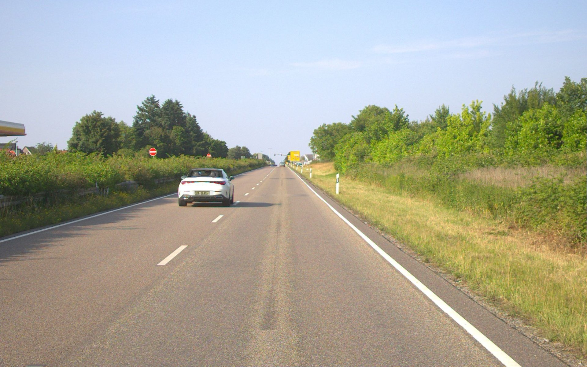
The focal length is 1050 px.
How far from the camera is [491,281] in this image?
13681 mm

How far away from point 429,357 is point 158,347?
226 cm

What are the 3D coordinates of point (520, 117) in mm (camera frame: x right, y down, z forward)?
(15410, -4126, 70410)

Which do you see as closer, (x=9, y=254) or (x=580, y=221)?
(x=9, y=254)

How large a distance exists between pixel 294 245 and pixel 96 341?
36.1 feet

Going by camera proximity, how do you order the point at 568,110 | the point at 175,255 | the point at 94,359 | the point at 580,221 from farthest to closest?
the point at 568,110 → the point at 580,221 → the point at 175,255 → the point at 94,359

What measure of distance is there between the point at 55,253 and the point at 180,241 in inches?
140

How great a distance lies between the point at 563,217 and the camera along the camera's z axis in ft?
87.0

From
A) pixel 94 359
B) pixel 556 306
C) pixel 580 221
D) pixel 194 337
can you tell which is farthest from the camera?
pixel 580 221

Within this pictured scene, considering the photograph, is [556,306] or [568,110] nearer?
[556,306]

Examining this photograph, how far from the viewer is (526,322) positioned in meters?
10.7

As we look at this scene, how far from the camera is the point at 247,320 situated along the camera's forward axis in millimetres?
10345

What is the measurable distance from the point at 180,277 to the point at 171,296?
2.08 meters

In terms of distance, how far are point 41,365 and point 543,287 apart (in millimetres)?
7515

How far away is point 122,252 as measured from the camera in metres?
18.1

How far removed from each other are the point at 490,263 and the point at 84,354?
966 cm

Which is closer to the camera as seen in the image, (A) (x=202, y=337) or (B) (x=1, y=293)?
(A) (x=202, y=337)

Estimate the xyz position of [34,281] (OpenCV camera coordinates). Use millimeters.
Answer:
(-3324, 1312, 13553)

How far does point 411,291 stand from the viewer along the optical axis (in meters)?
12.8

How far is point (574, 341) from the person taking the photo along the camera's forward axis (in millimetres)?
9100

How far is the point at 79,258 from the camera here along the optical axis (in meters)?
16.8

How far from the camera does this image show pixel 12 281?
1364 centimetres

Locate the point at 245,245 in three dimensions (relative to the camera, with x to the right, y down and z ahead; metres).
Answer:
(-0.89, 1.24, 20.07)
